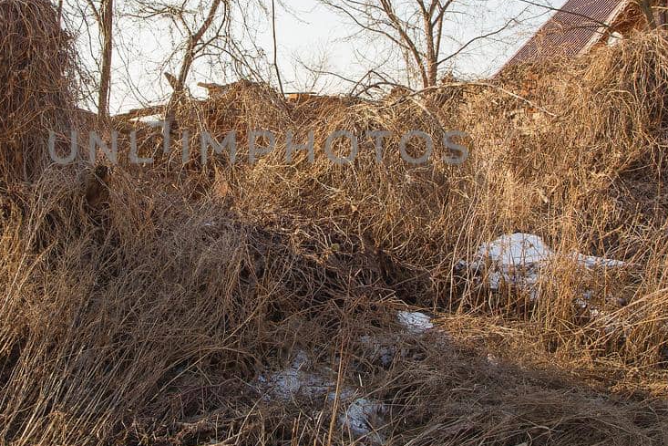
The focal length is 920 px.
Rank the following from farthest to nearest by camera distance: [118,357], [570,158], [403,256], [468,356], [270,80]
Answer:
[270,80] → [570,158] → [403,256] → [468,356] → [118,357]

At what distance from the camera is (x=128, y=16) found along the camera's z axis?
44.1 feet

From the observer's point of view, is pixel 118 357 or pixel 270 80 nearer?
pixel 118 357

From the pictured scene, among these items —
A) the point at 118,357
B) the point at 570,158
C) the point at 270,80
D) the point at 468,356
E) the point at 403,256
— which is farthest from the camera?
the point at 270,80

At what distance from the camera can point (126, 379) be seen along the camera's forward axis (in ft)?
17.4

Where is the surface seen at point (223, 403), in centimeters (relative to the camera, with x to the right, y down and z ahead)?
(-66, 107, 554)

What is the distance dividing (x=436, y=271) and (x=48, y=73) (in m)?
3.44

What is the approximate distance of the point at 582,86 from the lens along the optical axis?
9.49 meters

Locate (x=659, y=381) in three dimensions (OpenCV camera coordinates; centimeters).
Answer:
(224, 108, 672)

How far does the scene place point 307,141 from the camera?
8882 mm

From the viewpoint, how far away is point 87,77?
6774 millimetres

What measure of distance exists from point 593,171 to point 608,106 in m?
0.68

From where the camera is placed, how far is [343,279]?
7199 mm

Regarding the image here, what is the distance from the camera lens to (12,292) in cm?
539

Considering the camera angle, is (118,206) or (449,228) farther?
(449,228)

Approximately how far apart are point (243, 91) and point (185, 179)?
135 centimetres

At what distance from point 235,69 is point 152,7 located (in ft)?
5.92

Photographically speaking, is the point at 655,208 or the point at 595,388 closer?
the point at 595,388

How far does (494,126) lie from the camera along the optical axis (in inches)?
380

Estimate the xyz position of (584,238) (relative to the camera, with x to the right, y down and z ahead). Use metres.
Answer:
(2.20, 0.12, 8.39)

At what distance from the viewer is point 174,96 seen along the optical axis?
10.9 metres

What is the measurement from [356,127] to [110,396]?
14.3 feet

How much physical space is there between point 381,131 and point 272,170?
1.09 m
